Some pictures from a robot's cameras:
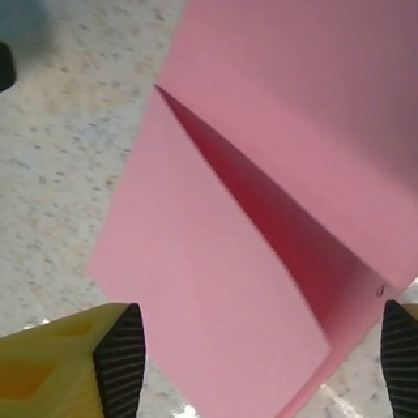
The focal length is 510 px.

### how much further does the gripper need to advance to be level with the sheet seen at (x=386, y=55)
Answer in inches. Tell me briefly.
The sheet seen at (x=386, y=55): 1.7 inches.

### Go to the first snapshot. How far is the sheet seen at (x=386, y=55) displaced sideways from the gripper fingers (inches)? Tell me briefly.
1.1 inches right.

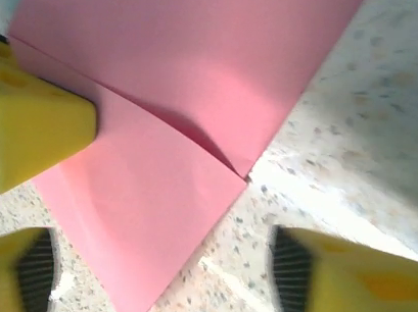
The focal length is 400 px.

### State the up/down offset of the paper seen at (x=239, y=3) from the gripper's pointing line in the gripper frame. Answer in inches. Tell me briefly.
Offset is 1.8 inches up.

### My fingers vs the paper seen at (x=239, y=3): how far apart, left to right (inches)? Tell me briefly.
Around 0.9 inches right.

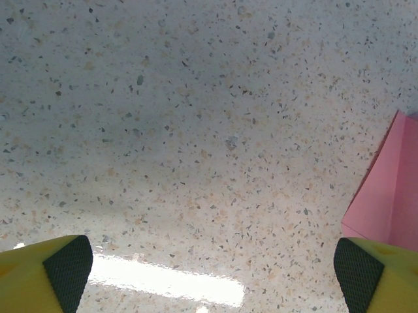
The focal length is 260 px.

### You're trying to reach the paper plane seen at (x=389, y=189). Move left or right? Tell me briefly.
Pretty sure it's right.

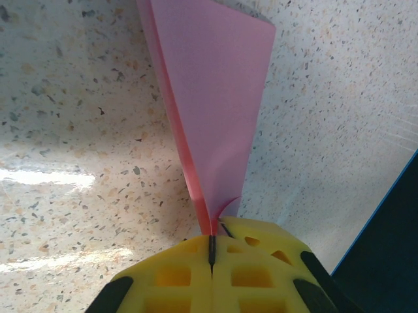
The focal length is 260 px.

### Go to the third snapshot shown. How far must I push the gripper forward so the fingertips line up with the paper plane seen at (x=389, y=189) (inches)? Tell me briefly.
Approx. 3.8 inches.

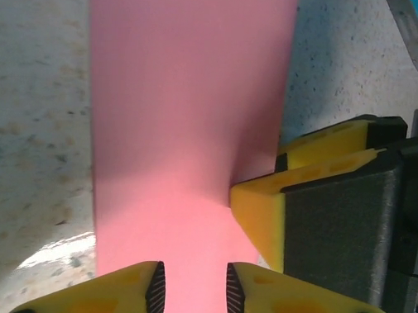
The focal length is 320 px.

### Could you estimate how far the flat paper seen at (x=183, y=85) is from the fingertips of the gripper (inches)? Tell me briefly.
2.6 inches from the fingertips.

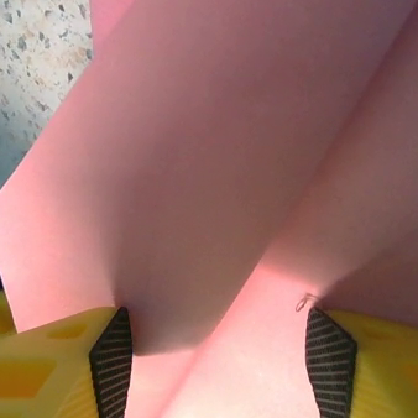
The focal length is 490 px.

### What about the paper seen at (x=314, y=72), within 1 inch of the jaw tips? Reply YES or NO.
NO

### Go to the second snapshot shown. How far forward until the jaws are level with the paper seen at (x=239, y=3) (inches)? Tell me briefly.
Around 2.1 inches to go.

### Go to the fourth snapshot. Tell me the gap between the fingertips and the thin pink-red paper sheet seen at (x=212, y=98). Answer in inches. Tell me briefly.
Roughly 2.8 inches.

